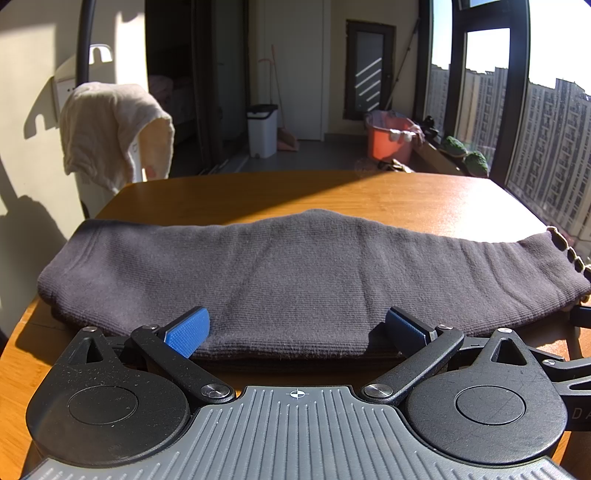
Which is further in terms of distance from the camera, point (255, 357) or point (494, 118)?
point (494, 118)

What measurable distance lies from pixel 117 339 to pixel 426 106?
261.7 centimetres

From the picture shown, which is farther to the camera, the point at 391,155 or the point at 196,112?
the point at 391,155

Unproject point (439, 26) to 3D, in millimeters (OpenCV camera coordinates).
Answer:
(1202, -1835, 1541)

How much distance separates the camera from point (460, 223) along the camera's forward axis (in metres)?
0.27

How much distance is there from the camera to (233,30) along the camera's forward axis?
1.66 metres

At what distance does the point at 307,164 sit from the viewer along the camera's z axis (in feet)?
6.13

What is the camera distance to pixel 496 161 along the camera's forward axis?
104.8 cm

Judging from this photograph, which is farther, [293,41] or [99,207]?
[293,41]

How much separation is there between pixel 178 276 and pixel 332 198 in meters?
0.19

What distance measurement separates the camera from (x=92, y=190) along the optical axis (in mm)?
379

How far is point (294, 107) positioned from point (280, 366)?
7.833 ft

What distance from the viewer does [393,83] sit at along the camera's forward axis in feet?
6.64

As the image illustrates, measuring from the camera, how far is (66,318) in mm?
122

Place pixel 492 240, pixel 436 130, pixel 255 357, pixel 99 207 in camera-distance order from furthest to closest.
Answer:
pixel 436 130, pixel 99 207, pixel 492 240, pixel 255 357

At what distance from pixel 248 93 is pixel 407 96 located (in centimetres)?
140.9

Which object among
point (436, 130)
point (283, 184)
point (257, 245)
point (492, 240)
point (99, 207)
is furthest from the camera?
point (436, 130)

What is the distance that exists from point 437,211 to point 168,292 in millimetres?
282

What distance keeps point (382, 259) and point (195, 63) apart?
1.62 metres

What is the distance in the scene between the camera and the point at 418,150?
185.6 centimetres

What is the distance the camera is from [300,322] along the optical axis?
0.495ft

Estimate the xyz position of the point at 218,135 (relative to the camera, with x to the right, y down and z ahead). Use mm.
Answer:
(-489, -682, 1594)

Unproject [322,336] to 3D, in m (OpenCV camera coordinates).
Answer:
(0.014, 0.049, 0.141)
